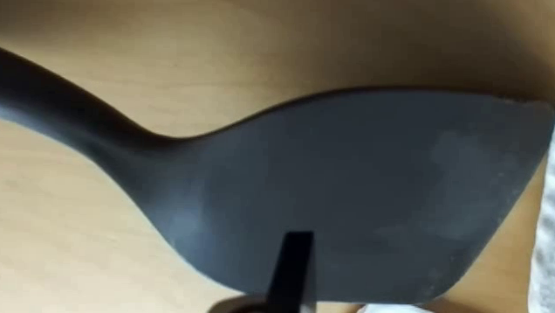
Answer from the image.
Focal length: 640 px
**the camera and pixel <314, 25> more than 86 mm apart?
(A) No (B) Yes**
B

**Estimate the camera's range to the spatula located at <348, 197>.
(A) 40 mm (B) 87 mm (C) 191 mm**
C

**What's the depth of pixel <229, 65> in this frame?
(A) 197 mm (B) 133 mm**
A

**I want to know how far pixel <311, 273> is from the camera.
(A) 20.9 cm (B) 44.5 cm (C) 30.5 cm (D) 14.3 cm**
D

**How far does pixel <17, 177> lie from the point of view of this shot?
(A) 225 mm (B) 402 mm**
A

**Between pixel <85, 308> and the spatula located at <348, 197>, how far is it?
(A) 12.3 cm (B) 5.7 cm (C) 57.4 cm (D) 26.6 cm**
A

